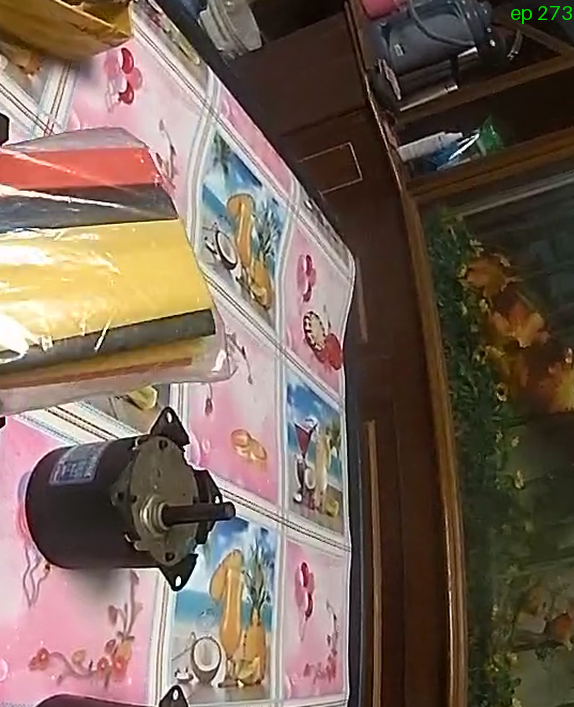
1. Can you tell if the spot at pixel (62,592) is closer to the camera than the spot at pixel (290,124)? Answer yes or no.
Yes
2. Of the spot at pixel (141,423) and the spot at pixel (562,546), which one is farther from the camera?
The spot at pixel (562,546)
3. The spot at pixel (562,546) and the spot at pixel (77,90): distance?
Roughly 122.6 centimetres
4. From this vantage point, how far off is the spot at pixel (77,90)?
Roughly 36.5 centimetres
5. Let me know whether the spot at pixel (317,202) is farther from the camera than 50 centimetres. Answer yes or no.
Yes
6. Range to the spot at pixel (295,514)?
Roughly 52.8 centimetres
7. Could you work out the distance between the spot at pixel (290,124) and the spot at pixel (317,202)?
Roughly 100.1 centimetres
